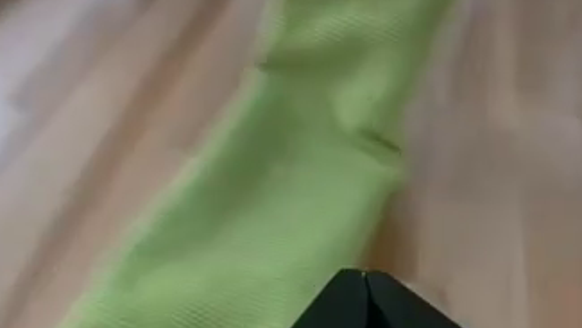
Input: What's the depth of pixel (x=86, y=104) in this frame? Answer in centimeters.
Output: 28.9 cm
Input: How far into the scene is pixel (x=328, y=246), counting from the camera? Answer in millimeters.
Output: 224 mm
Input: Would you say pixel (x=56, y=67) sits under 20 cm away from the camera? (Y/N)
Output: N
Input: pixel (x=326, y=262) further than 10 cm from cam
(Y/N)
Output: Y
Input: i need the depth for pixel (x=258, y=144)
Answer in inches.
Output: 10.0 in
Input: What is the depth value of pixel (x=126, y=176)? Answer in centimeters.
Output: 25.4 cm
